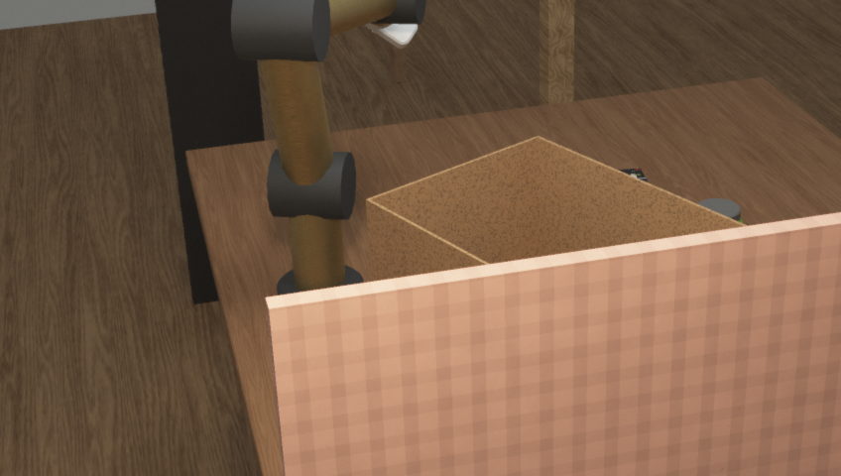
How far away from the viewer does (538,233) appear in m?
2.119

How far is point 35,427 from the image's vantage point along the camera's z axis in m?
3.503

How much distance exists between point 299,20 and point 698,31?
4243 millimetres

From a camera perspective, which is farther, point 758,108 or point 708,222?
point 758,108

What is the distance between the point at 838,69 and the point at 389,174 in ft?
10.911

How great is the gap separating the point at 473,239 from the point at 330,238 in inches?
7.80

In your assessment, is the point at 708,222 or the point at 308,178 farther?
the point at 308,178

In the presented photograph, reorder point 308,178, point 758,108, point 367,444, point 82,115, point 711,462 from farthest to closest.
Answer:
point 82,115 > point 758,108 > point 308,178 > point 711,462 > point 367,444

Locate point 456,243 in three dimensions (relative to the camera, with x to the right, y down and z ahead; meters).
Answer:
(0.050, 0.008, 2.020)

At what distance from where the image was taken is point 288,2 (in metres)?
1.780

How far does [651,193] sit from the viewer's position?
1.901m

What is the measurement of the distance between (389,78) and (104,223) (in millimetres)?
1414

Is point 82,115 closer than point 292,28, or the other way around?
point 292,28

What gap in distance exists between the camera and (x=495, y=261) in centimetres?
208.2

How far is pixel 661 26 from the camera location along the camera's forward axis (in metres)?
5.860

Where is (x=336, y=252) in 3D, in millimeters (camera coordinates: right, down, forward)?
(-117, 20, 2041)

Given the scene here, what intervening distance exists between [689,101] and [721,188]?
376 millimetres

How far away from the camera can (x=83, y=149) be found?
16.347 ft

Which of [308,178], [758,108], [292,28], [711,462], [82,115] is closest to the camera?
[711,462]

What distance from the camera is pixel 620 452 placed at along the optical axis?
1.350m

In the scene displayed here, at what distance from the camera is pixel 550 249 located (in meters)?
2.106

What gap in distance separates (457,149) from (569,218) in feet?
1.807

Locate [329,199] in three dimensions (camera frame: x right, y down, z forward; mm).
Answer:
(-122, -51, 1969)
